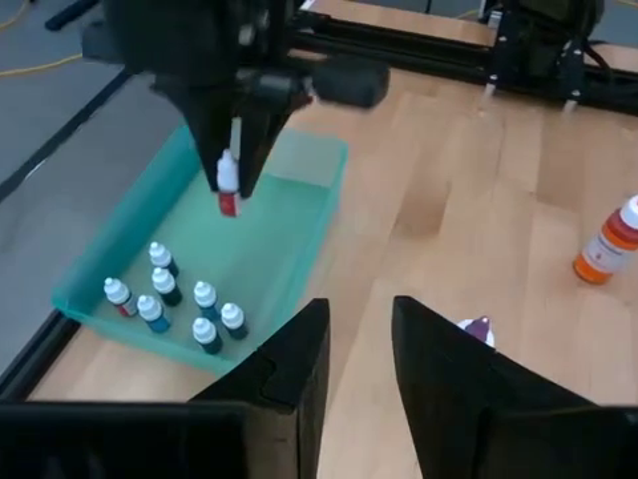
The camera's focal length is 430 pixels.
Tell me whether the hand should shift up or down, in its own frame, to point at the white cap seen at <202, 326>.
In the tool frame, the vertical direction toward the white cap seen at <202, 326> is down.

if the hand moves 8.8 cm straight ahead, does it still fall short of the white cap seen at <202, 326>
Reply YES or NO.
YES

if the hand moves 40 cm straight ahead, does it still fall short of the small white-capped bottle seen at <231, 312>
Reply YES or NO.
NO

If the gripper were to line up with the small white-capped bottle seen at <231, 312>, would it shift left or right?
To grasp the small white-capped bottle seen at <231, 312>, the jaws have to slide left.

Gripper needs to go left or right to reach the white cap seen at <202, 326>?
From the hand's current position, the white cap seen at <202, 326> is to the left.

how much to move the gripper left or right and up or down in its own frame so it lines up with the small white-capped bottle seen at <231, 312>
To center the small white-capped bottle seen at <231, 312> on the tool axis, the gripper moves 8.4 cm left and 12.0 cm down.

